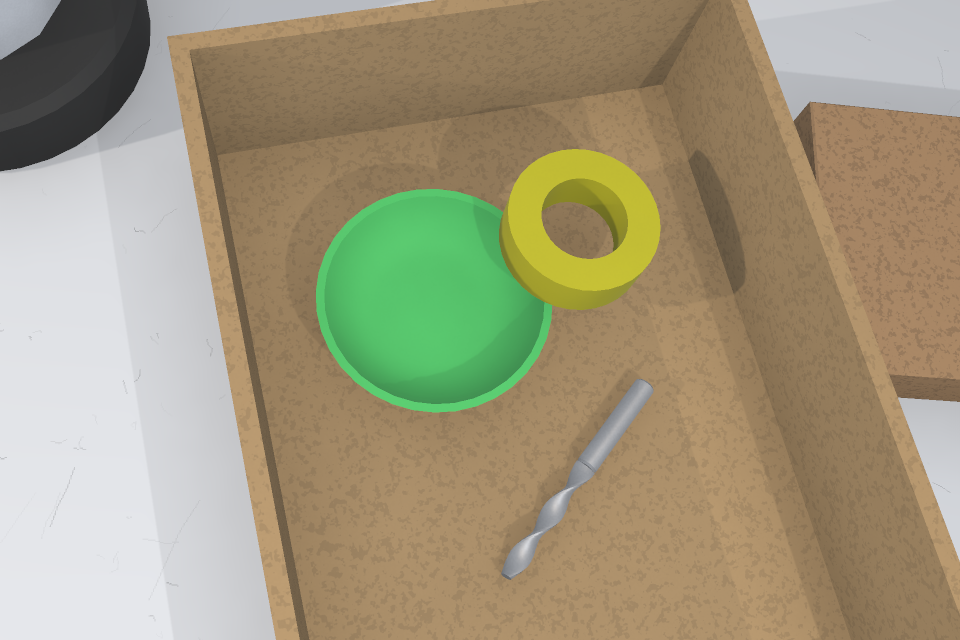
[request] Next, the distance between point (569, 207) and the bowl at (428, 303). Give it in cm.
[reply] Taking depth into account, point (569, 207) and the bowl at (428, 303) are 7.2 cm apart.
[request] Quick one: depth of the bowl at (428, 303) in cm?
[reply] The depth of the bowl at (428, 303) is 37.4 cm.
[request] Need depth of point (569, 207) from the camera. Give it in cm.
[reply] Looking through the camera, point (569, 207) is about 39.9 cm away.
